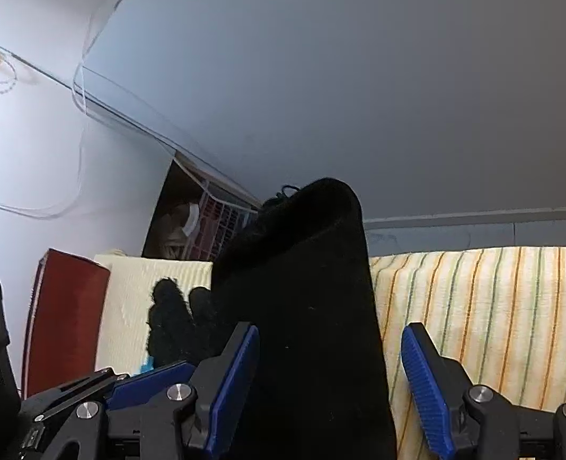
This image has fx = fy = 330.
(1) Could you figure out which of the point at x=346, y=306 and the point at x=95, y=383 is farther away?
A. the point at x=346, y=306
B. the point at x=95, y=383
Solution: B. the point at x=95, y=383
(2) Could you figure out which of the point at x=500, y=355 and the point at x=102, y=127 is farther away?
A. the point at x=102, y=127
B. the point at x=500, y=355
Solution: A. the point at x=102, y=127
(3) Could you figure out which of the point at x=245, y=33 and the point at x=376, y=139 is farther away?
A. the point at x=376, y=139
B. the point at x=245, y=33
Solution: A. the point at x=376, y=139
(4) Is the point at x=489, y=306 less than 20 centimetres from the camera?
A. Yes
B. No
Solution: A. Yes
(5) distance from the point at x=245, y=33 to the point at x=376, y=139?
A. 18.2 centimetres
B. 29.2 centimetres
C. 11.3 centimetres
Solution: B. 29.2 centimetres
